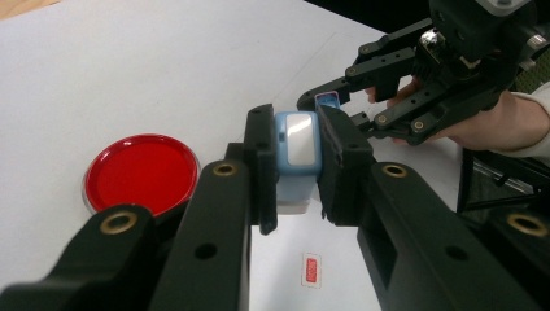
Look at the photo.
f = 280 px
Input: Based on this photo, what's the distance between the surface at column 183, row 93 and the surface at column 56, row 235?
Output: about 158 millimeters
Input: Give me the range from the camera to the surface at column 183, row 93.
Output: about 279 millimeters
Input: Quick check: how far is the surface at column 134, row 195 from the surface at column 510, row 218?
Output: about 199 millimeters
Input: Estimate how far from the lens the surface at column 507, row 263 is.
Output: about 57 millimeters
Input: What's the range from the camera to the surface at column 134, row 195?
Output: about 193 millimeters
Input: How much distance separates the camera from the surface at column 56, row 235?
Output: about 181 millimeters
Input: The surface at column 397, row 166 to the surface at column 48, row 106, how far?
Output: about 284 millimeters
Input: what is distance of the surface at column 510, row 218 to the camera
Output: about 62 millimeters
